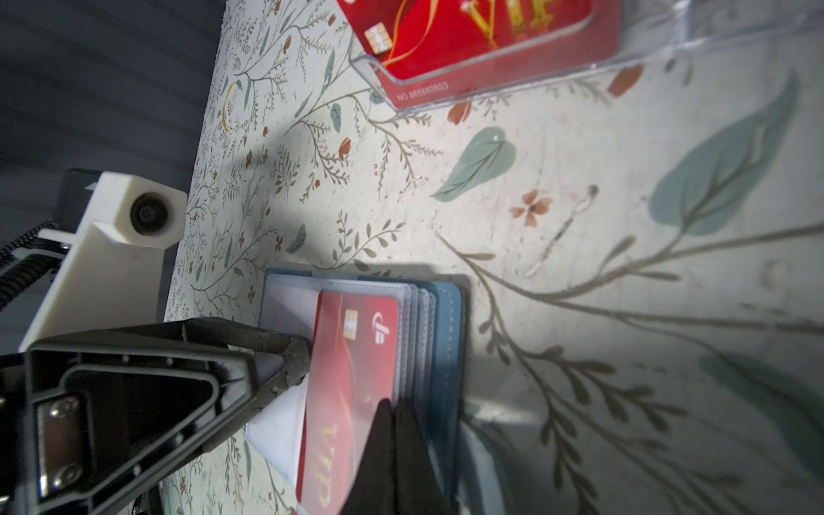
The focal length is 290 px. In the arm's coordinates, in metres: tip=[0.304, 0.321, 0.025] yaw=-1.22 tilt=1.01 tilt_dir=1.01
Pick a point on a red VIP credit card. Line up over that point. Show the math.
Red VIP credit card: at (356, 326)
Where the gripper would land: (423, 408)
Gap right in the picture ~ -0.022 m
Gap up in the picture ~ 0.027 m
Picture right, in the arm's axes = (cos(yaw), sin(yaw)) = (cos(-1.22), sin(-1.22)) = (0.344, -0.939)
Picture up, in the arm's axes = (-sin(yaw), cos(yaw)) = (0.939, 0.344)
Move = gap right * picture right + gap up * picture up = -0.022 * (0.344, -0.939) + 0.027 * (0.939, 0.344) = (0.018, 0.030) m
Target = tip + move = (0.304, 0.321) + (0.018, 0.030) = (0.322, 0.351) m
Length of the move = sqrt(0.018**2 + 0.030**2) = 0.035 m
Lined up before the move (within 0.02 m)? 0.035 >= 0.02, so no
